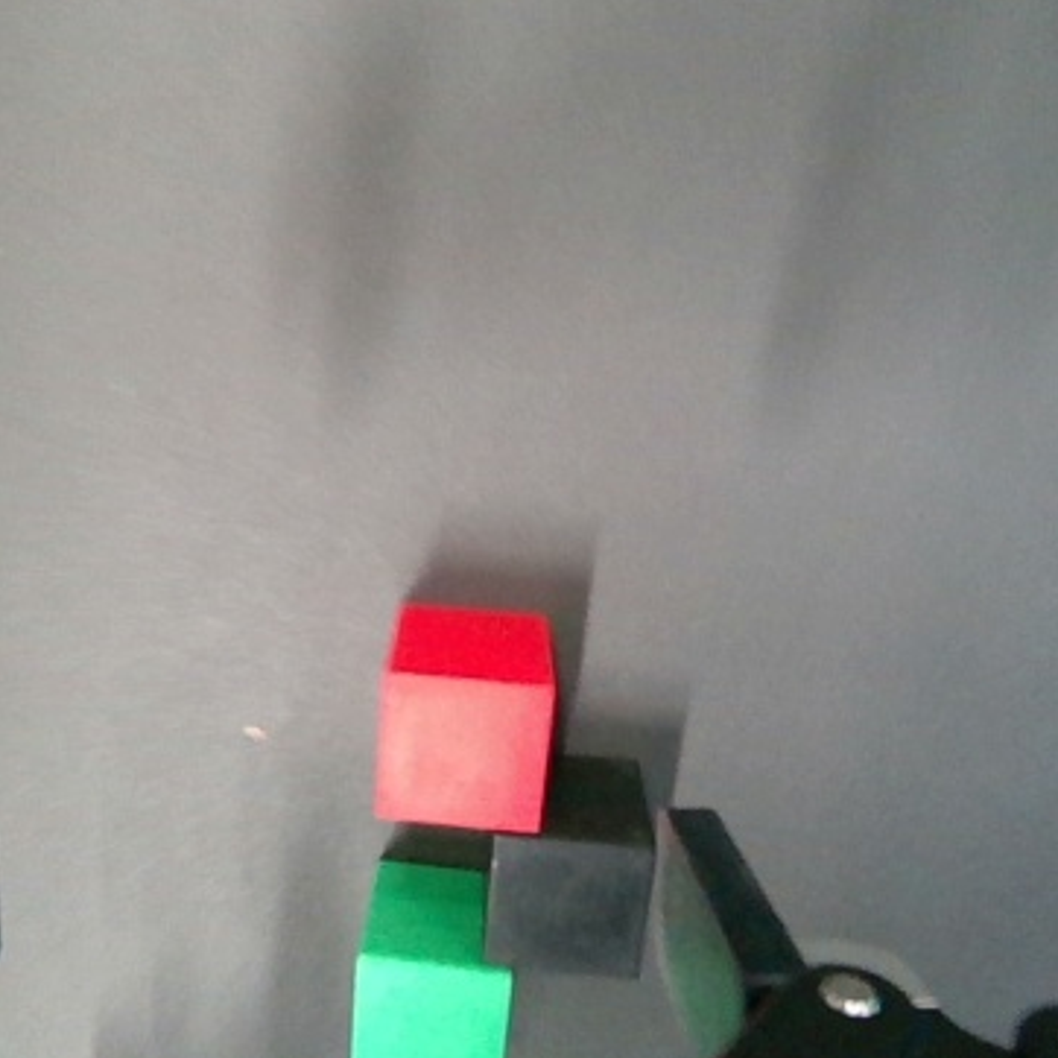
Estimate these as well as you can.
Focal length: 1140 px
Let's figure out how wide the red cube @ (466,708) is.

3.3 cm

what depth is the green cube @ (434,1003) at

22.8 cm

